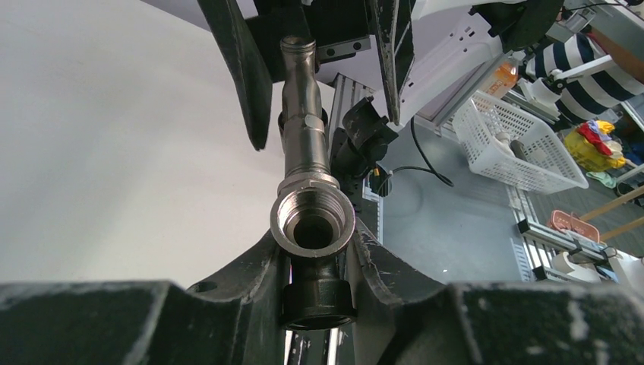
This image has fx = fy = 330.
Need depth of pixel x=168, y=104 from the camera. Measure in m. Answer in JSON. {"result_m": 0.563}
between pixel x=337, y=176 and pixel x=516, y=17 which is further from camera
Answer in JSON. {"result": "pixel x=337, y=176"}
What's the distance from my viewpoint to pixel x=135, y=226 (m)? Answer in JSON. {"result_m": 0.424}
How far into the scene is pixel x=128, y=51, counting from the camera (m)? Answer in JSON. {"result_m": 0.597}
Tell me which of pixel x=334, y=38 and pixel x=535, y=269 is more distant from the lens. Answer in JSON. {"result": "pixel x=535, y=269"}
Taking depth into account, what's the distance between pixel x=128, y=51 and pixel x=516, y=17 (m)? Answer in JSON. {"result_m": 0.634}
